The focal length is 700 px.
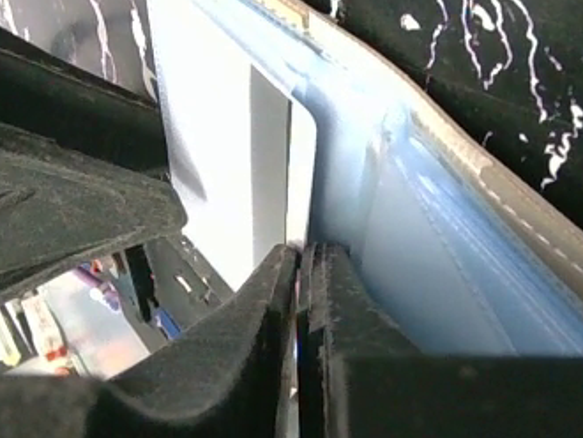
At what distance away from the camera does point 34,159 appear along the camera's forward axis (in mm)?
153

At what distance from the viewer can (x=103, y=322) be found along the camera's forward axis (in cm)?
50.7

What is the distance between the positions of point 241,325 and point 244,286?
19 millimetres

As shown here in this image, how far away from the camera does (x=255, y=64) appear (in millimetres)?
140

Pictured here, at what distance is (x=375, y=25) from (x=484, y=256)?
0.042m

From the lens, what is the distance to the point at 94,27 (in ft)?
0.778

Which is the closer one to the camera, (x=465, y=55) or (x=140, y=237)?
(x=465, y=55)

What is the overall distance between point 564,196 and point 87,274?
410mm

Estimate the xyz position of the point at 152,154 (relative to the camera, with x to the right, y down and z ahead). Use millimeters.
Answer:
(-37, -17, 189)

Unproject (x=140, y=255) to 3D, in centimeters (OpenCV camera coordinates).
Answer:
(-6.9, 1.6, 32.5)

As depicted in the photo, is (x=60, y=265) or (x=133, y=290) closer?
(x=60, y=265)

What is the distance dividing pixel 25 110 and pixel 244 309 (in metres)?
0.105

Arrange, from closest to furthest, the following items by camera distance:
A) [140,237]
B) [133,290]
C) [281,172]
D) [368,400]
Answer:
[368,400] → [281,172] → [140,237] → [133,290]

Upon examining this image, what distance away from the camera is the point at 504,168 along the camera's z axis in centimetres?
10.1

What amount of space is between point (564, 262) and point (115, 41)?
0.567 ft

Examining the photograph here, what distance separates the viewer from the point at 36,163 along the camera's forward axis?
0.154m

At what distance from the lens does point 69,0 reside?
25.0 centimetres

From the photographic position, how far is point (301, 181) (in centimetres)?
14.4

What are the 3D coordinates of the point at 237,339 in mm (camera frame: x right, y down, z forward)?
(-7, 15, 91)

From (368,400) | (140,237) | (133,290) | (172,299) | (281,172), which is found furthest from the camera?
(133,290)

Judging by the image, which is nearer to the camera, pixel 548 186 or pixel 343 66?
pixel 548 186

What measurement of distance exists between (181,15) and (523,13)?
8.7 centimetres

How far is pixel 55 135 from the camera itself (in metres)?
0.182
